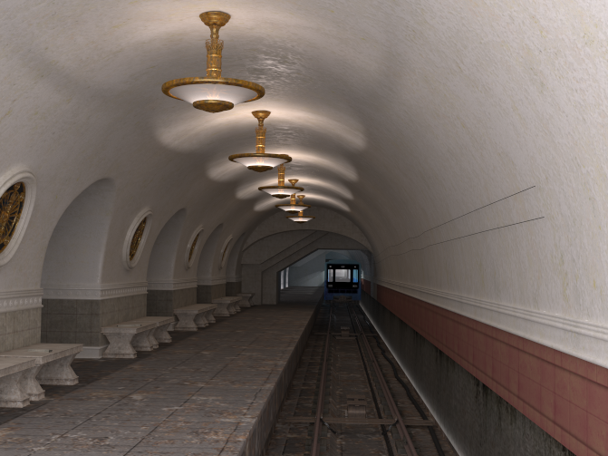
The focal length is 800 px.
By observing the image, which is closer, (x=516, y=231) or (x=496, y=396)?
(x=516, y=231)

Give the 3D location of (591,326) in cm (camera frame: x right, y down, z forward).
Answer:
(183, 63, 516)

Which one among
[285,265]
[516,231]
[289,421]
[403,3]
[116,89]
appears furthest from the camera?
[285,265]

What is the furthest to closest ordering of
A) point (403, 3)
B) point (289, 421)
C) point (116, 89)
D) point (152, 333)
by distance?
point (152, 333), point (289, 421), point (116, 89), point (403, 3)

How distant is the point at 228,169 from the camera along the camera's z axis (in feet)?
58.3

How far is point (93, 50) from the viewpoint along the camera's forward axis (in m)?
8.00

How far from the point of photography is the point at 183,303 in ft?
67.9

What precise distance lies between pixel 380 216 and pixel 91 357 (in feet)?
30.1

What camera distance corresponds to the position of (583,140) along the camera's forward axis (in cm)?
468

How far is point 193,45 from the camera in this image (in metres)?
8.83

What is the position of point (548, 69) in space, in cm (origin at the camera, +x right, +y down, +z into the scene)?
(141, -92, 468)

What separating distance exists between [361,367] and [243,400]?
12984mm

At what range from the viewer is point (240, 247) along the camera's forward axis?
31097 mm

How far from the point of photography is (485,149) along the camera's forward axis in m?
6.99

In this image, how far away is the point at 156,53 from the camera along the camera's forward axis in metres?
8.79

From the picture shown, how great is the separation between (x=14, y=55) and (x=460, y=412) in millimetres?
7480

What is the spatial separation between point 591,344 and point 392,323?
772 inches

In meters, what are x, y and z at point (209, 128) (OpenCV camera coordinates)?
(-1.56, -1.65, 13.28)

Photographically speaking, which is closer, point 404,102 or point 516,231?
point 516,231

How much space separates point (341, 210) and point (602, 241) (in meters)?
24.8

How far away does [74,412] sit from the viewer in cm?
835

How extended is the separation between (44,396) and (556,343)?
19.9 feet
